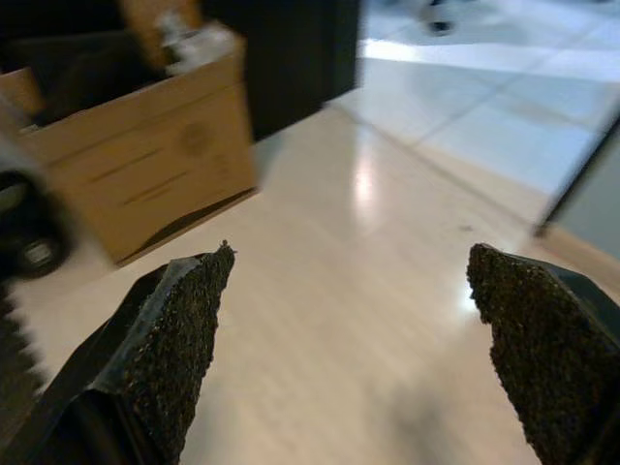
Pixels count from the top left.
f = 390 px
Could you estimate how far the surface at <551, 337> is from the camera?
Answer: 7.3 centimeters
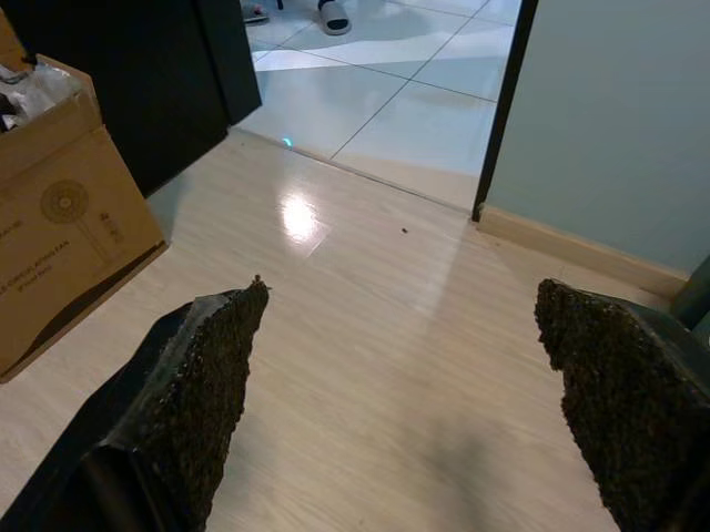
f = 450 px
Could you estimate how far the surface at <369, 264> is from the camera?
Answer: 100.3 centimeters
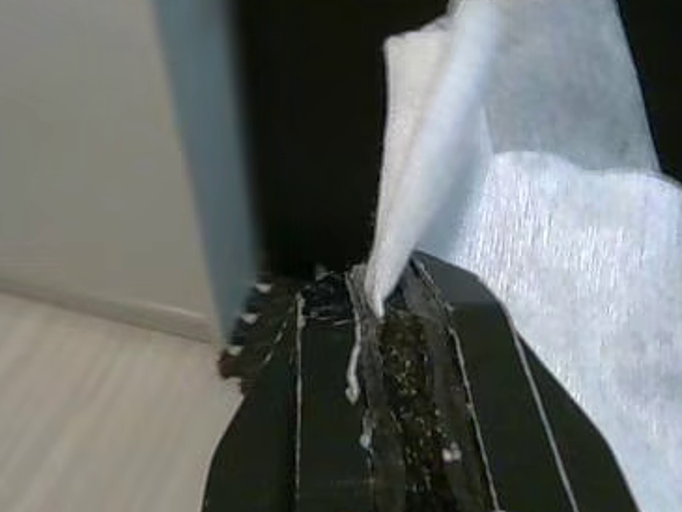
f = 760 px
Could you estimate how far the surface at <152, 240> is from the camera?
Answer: 83.4 centimeters
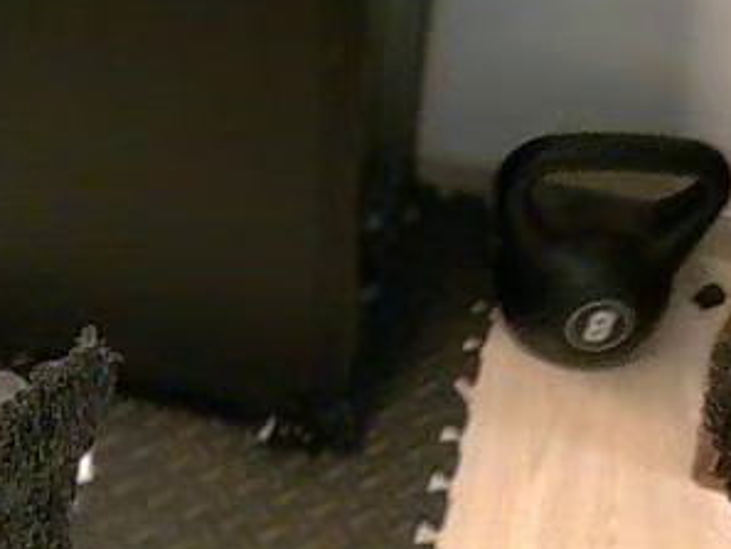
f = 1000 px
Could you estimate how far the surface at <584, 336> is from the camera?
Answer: 95.7 centimeters
